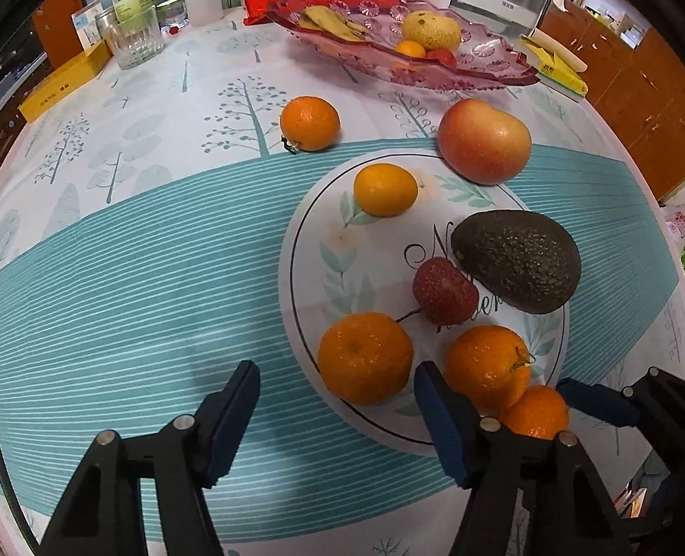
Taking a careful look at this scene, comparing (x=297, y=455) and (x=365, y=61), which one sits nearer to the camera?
(x=297, y=455)

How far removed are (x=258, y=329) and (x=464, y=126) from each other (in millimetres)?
174

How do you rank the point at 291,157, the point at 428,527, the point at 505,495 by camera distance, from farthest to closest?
the point at 291,157 > the point at 428,527 > the point at 505,495

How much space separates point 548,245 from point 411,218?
0.282ft

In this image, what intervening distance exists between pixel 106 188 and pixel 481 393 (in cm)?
28.6

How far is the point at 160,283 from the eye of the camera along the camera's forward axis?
5.65 inches

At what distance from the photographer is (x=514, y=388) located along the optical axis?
0.358 ft

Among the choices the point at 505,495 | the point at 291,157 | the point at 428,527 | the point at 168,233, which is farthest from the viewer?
the point at 291,157

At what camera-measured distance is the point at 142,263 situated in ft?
0.48

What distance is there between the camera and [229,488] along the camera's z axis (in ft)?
0.36

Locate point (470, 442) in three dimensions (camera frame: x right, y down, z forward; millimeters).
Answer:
(37, 46, 66)

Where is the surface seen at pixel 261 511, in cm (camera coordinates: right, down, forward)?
(-4.0, 11.8, 10.6)

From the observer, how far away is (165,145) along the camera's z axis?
0.18 metres

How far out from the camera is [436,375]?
10.1 centimetres

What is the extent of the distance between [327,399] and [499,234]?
120mm

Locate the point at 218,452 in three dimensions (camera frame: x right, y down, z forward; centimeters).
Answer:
(-3.5, 5.0, 6.6)

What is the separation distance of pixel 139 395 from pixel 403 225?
0.606ft

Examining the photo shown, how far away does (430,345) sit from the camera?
0.15m

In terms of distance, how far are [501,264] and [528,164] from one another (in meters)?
0.17

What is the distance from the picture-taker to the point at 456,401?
0.08m

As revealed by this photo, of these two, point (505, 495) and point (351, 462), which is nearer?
point (505, 495)

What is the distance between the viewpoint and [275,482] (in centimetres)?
11.3

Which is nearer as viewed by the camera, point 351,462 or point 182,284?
point 351,462
